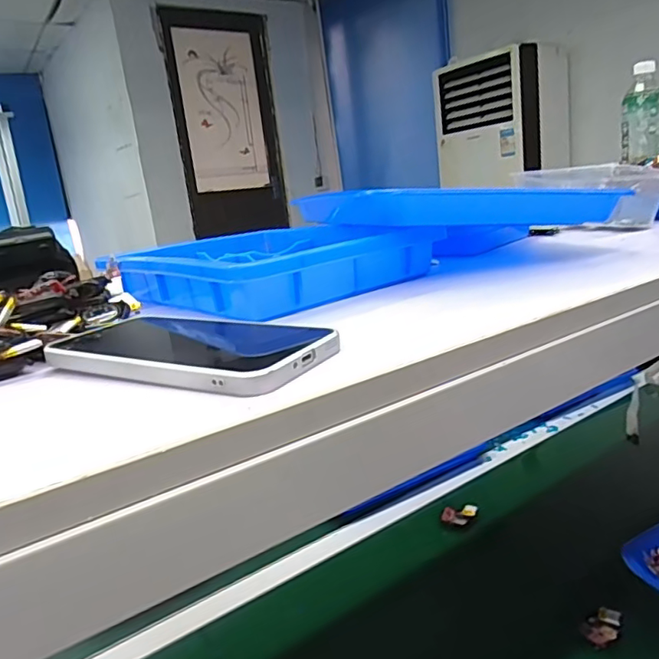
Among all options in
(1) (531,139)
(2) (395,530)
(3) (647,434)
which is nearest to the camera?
(2) (395,530)

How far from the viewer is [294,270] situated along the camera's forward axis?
0.379m

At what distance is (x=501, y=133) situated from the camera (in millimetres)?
2159

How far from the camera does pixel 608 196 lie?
1.514 feet

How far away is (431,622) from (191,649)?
0.943 feet

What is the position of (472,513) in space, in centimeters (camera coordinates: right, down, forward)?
(21.0, 27.1, 80.4)

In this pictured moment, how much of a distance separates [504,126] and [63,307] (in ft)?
6.957

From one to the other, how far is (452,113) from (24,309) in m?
2.297

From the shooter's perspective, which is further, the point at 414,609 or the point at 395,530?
the point at 395,530

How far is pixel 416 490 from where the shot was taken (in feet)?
2.961

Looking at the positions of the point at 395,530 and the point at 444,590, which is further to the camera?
the point at 395,530

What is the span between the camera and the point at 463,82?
2286mm

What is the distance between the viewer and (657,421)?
170.9 cm

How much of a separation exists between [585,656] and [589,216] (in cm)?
45.3

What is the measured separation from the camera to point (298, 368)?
10.12 inches

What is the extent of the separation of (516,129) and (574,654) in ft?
6.417

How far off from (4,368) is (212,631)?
0.486m

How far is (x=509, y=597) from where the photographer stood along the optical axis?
26.54 inches

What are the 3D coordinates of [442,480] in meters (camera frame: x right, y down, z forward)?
(0.189, 0.254, 0.916)

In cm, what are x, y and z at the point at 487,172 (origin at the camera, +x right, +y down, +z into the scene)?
(64.8, -64.5, 224.1)

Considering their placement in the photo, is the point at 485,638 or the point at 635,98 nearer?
the point at 485,638

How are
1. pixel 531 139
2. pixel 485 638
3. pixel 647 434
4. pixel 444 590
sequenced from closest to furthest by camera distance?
1. pixel 485 638
2. pixel 444 590
3. pixel 647 434
4. pixel 531 139

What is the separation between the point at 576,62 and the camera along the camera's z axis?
210.3 centimetres
